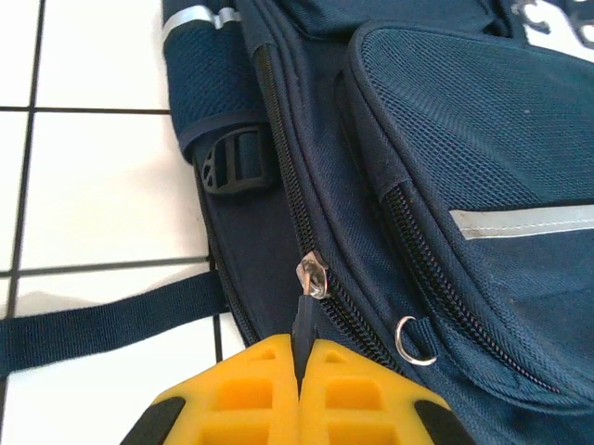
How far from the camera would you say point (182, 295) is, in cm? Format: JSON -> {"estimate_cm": 19.8}
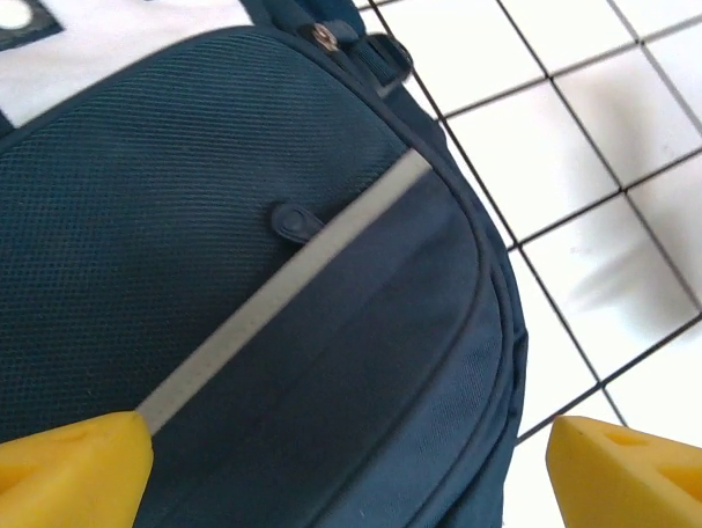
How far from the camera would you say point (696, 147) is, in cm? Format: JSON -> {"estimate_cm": 35.5}
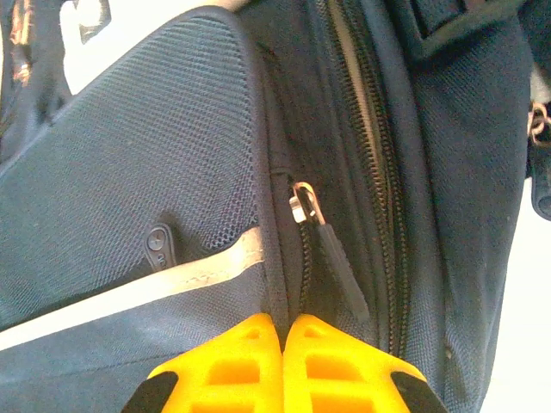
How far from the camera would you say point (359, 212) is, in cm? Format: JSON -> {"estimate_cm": 10.0}
